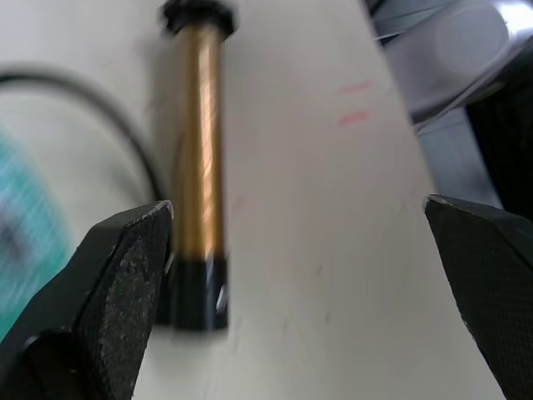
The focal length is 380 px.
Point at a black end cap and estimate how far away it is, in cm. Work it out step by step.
Pixel: (186, 9)
Opposite edges: (160, 12), (233, 16)
Span in pixels = √((233 − 160)² + (16 − 12)²) = 73 px
Real span ≈ 4.0 cm
Depth = focal length × real span / span in pixels = 380 × 4.0 / 73 = 20.8 cm
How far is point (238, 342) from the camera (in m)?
0.20
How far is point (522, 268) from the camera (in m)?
0.07
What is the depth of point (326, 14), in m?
0.26
